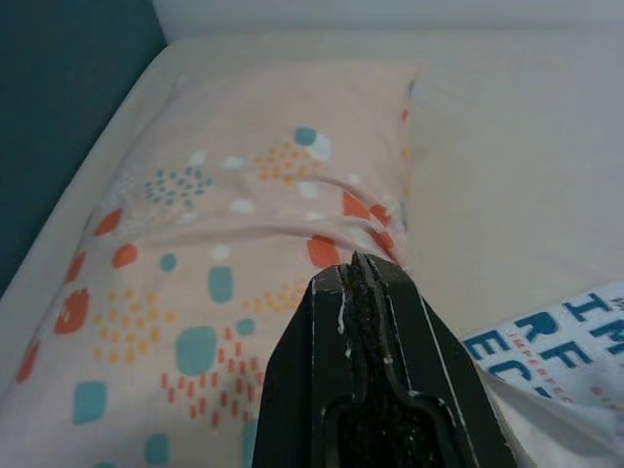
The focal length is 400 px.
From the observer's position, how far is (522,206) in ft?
1.654

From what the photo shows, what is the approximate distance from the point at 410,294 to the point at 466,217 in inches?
17.92

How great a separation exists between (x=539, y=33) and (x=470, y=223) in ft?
1.960

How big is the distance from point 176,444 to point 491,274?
36.1 centimetres

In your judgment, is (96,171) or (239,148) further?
(96,171)

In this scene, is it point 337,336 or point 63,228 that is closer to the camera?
point 337,336

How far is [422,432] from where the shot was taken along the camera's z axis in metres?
0.059

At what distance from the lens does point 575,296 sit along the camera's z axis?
0.413m

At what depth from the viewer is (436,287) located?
0.440 metres

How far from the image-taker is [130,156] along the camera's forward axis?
403mm

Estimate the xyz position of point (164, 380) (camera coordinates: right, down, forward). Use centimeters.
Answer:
(-8.9, 8.5, 23.3)

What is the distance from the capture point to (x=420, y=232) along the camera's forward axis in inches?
19.25

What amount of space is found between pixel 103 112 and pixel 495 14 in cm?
81.1

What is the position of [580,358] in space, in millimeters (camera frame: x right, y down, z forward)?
(244, 113, 366)

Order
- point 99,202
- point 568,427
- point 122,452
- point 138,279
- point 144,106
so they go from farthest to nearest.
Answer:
point 144,106 > point 99,202 > point 568,427 > point 138,279 > point 122,452

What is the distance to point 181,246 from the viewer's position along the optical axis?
0.939ft

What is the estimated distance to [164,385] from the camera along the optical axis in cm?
23.2

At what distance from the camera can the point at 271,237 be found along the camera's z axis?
29.1 cm

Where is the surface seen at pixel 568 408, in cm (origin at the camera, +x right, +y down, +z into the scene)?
(21.2, 14.4, 33.3)

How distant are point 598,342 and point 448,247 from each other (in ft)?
0.560

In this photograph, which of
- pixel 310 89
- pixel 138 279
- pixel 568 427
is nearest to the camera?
pixel 138 279

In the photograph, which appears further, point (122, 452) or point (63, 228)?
point (63, 228)

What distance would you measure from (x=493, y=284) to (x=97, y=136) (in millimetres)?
670
